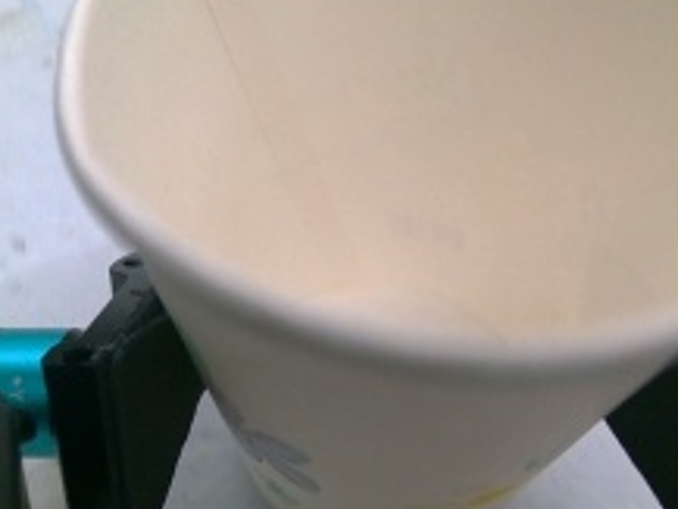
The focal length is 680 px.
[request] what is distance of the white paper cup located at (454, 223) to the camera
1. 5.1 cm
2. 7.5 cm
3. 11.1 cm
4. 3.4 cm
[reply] 3
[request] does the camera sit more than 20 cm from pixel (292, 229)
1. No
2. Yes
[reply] 1
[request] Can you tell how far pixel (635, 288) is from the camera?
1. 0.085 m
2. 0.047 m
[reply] 1
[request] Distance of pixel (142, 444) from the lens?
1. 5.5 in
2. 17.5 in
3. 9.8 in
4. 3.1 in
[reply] 4
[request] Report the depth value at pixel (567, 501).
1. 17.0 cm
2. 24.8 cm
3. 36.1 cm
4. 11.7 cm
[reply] 4
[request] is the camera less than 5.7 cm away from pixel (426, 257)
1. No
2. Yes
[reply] 1
